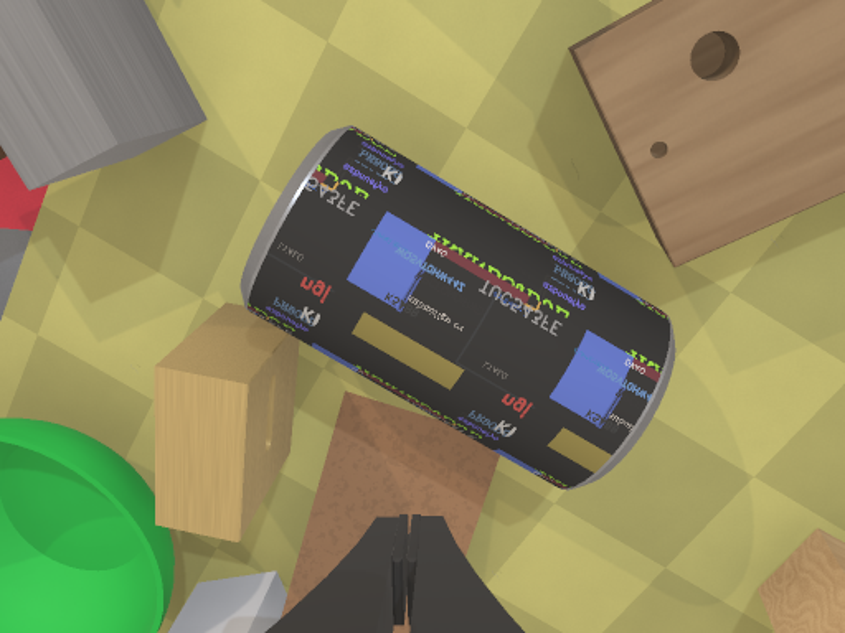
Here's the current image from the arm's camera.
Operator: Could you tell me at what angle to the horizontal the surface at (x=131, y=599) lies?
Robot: 49 degrees.
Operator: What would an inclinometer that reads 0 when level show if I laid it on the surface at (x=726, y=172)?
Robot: 0 degrees.
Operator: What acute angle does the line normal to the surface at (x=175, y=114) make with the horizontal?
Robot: 0 degrees.
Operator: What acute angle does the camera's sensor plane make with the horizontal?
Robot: 23 degrees.
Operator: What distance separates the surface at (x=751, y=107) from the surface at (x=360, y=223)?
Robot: 0.111 metres.
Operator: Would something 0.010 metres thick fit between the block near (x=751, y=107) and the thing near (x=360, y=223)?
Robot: Yep.
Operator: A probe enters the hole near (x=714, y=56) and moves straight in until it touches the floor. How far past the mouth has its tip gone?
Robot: 0.016 metres.
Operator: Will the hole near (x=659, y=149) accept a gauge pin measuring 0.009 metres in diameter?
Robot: Nope.
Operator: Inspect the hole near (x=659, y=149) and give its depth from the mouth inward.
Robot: 0.004 metres.
